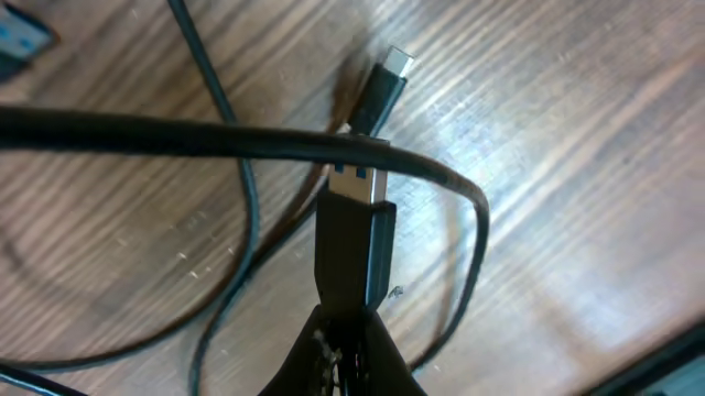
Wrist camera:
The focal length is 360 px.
How far are the spot at pixel (47,31) and the small plug at (383,90) from each other?
a) 10.2 cm
b) 18.0 cm

a

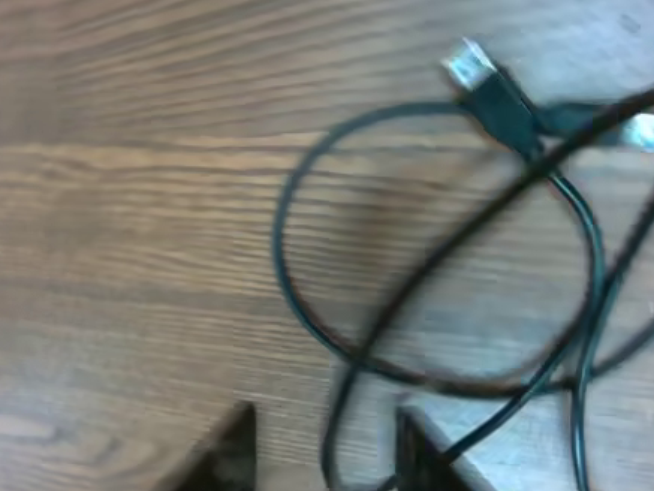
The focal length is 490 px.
How far are the spot at pixel (157,71) and the spot at pixel (552,324) from each other?
a) 9.2 cm
b) 2.0 cm
c) 4.3 cm
d) 19.8 cm

d

